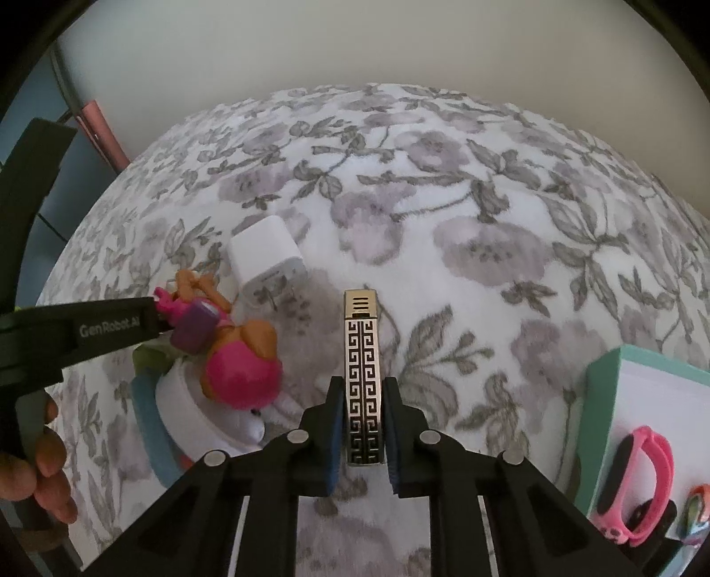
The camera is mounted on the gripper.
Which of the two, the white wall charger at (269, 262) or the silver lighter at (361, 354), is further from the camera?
the white wall charger
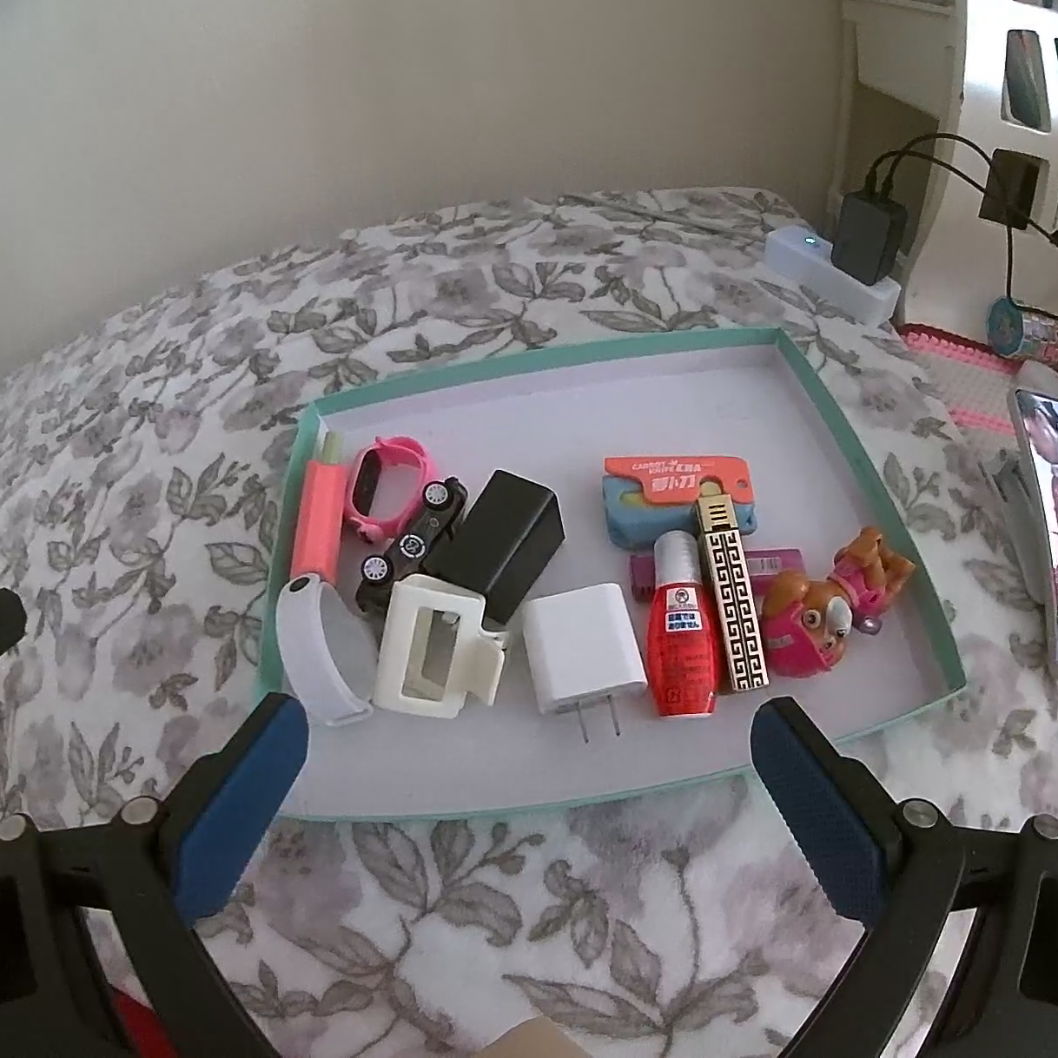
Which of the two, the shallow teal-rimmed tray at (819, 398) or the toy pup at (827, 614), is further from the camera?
the shallow teal-rimmed tray
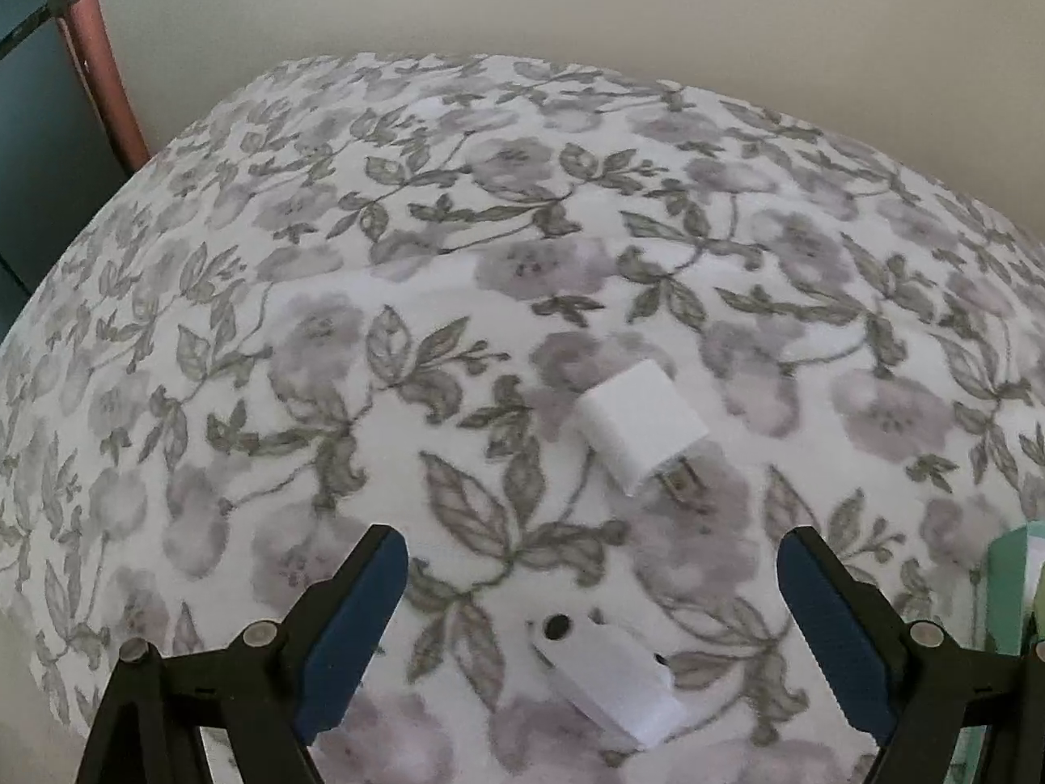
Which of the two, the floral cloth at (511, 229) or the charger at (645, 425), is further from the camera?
the floral cloth
